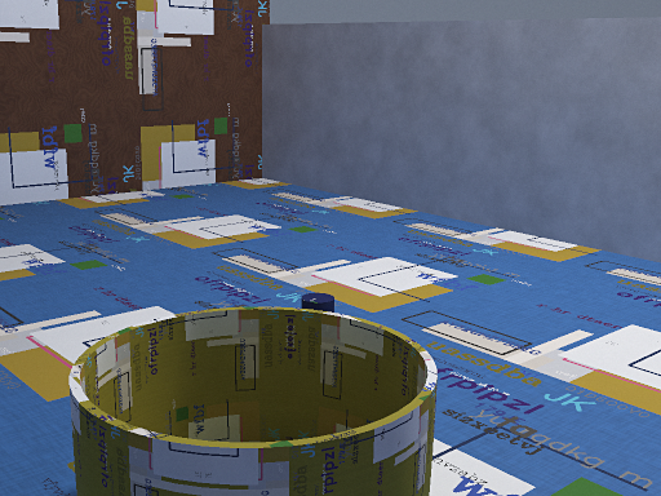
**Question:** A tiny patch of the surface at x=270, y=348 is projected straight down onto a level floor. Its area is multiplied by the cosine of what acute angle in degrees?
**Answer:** 90 deg

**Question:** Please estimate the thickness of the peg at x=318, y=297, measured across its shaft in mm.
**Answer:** 30 millimeters

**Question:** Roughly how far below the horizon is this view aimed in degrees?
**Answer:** 14 deg

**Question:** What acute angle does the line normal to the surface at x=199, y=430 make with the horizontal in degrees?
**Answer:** 2 deg

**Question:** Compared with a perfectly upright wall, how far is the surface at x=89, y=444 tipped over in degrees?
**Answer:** 0 deg

